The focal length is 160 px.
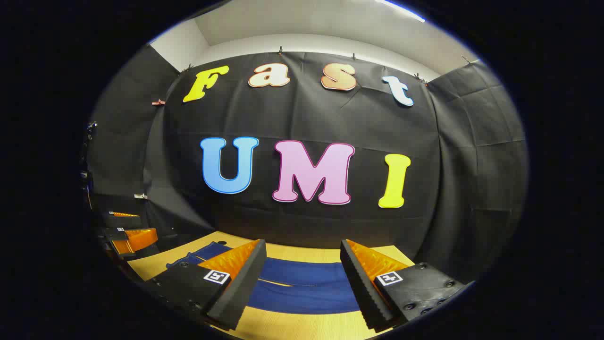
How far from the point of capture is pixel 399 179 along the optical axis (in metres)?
0.67

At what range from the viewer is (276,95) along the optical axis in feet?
2.16

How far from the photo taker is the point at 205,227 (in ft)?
2.34

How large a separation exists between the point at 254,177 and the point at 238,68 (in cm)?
77.8

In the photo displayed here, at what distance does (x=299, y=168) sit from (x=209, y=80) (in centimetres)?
82.8

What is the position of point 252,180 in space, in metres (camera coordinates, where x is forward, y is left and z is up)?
(0.660, 0.229, -0.033)

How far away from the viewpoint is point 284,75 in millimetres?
670

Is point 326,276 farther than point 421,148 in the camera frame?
No

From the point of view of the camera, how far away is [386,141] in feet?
2.16

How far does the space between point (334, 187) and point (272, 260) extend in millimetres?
466

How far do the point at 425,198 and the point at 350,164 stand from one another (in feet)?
1.88

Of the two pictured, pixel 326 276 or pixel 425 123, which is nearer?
pixel 326 276

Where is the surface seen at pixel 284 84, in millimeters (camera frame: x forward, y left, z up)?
(665, 99, 536)

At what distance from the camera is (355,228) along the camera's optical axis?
2.257ft

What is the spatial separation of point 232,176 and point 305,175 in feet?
1.11

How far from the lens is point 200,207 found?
2.236ft

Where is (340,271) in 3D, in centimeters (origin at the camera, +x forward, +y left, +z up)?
(50.3, -16.2, -47.5)

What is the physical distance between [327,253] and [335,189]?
0.39 metres

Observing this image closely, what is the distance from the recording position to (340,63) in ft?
2.23

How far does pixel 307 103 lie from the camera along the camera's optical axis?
0.65 m
